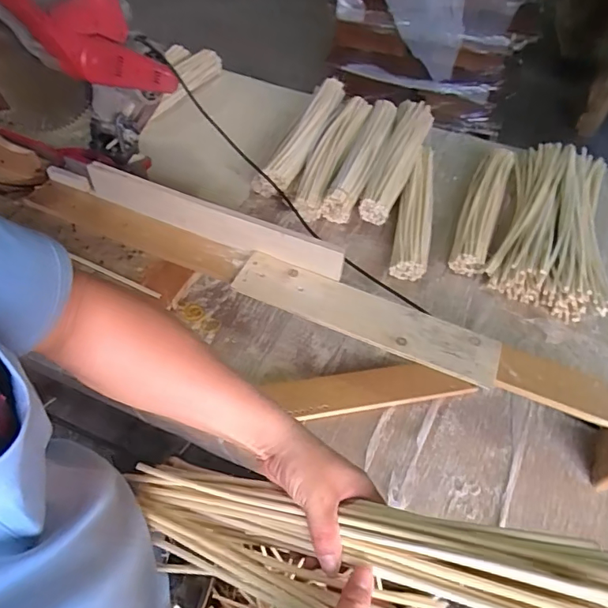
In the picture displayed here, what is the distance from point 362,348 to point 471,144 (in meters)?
0.687

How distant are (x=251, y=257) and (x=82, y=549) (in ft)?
1.456

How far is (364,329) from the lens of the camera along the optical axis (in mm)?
626

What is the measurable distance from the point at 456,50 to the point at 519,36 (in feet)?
0.841

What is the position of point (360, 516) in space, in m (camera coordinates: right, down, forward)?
(0.048, 0.182, 0.407)

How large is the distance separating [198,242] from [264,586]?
0.479 m

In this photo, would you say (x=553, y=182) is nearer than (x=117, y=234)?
No

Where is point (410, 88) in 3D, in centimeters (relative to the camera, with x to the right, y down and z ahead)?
(51.8, -105.3, 231.8)

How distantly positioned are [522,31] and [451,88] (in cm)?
35.3

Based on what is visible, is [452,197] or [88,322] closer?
[88,322]

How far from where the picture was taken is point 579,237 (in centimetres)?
86.9

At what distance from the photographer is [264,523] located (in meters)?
0.443

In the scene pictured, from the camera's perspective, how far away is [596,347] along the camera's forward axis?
0.807 meters

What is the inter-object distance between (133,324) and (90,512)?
0.148 metres

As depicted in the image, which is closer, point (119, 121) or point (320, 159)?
point (119, 121)

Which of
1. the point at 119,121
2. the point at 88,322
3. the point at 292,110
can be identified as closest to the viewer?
the point at 88,322

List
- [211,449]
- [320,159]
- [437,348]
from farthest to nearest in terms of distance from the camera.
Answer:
[320,159]
[211,449]
[437,348]

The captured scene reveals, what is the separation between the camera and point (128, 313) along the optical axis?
0.410 m

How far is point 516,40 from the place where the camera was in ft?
6.632

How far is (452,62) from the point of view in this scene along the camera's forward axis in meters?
2.096

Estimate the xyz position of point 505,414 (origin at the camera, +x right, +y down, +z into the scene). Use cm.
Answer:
(30.1, 16.5, 70.9)

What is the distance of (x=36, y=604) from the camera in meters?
0.263

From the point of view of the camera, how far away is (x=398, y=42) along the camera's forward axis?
7.006 feet
